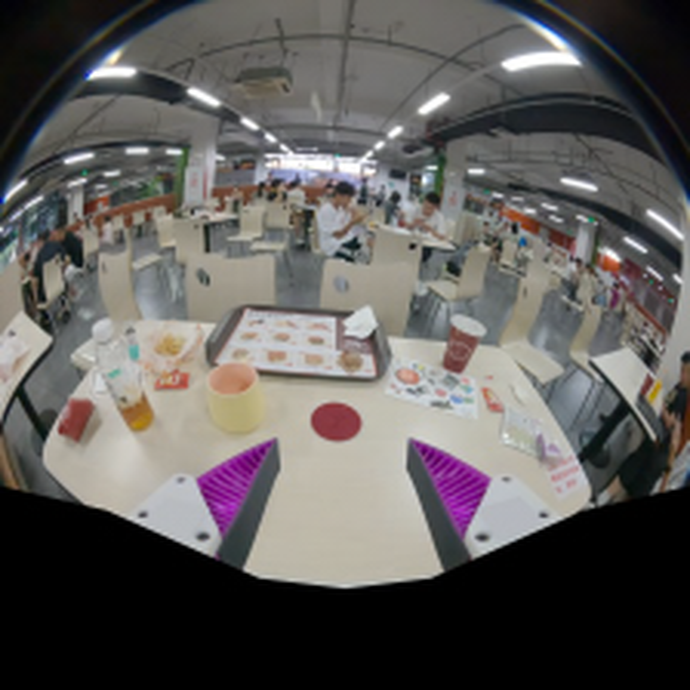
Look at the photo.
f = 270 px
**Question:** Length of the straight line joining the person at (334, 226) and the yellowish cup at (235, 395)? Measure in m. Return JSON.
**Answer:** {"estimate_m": 2.44}

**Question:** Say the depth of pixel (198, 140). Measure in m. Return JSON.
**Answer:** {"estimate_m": 4.80}

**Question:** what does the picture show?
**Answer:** A fisheye view of a gripper over a cafeteria table with a tray, cups, a bottle and food wrappers on it.

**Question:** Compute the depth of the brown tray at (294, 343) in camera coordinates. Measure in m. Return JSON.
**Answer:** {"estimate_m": 0.64}

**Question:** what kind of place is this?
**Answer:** a cafeteria or food court

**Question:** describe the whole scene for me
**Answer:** A gripper with two purple-lined fingers is over a pale table holding a tray with a printed liner, a yellow cup, a dark red paper cup, a bottle with some amber liquid and a round dark red coaster. Some wrappers and printed papers are scattered around them. Behind it is a large dining hall with rows of pale chairs and tables, and people sitting in the background.

